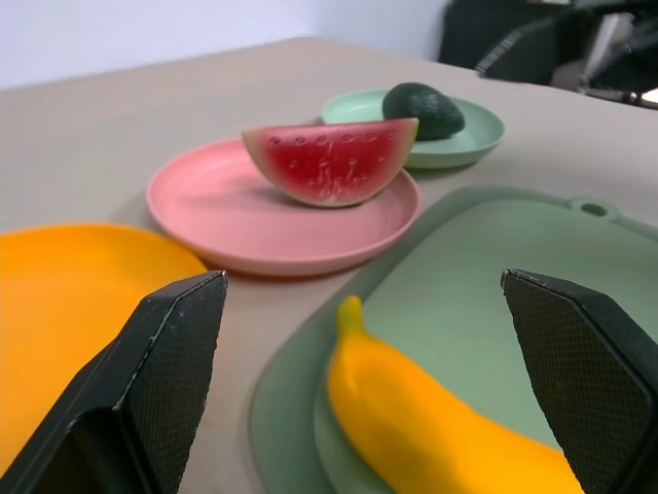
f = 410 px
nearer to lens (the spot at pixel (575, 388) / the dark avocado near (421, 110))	the spot at pixel (575, 388)
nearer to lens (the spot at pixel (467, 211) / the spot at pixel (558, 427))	the spot at pixel (558, 427)
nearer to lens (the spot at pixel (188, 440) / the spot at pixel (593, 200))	the spot at pixel (188, 440)
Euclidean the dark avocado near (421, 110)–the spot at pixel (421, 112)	0.2 cm
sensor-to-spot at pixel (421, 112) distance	37.8 cm
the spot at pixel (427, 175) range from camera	35.4 cm
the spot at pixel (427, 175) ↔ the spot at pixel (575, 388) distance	29.9 cm
